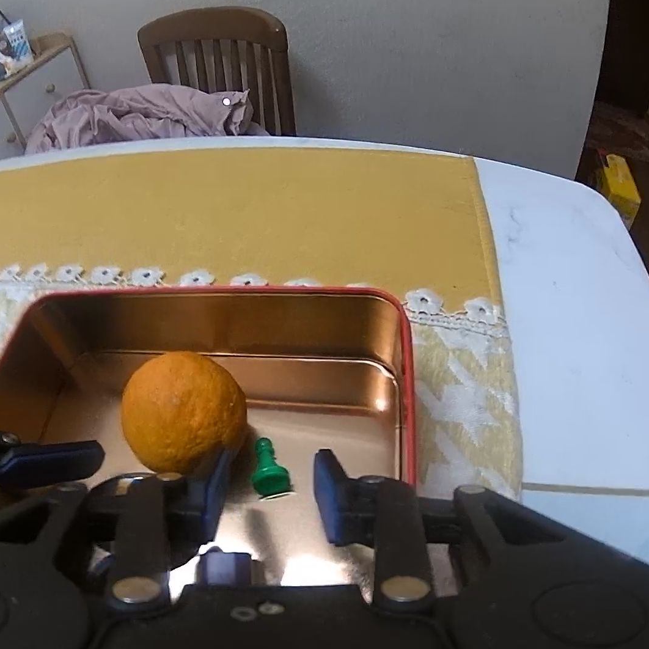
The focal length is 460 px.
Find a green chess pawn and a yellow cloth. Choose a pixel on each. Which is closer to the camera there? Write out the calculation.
Green chess pawn: at (269, 471), depth ≈ 18.3 cm
Yellow cloth: at (184, 211), depth ≈ 33.1 cm
Depths: 18.3 < 33.1
Closer to the camera: green chess pawn
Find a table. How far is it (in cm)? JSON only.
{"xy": [588, 315], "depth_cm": 23.1}
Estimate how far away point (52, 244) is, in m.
0.339
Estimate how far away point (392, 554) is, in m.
0.067
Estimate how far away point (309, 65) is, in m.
0.890
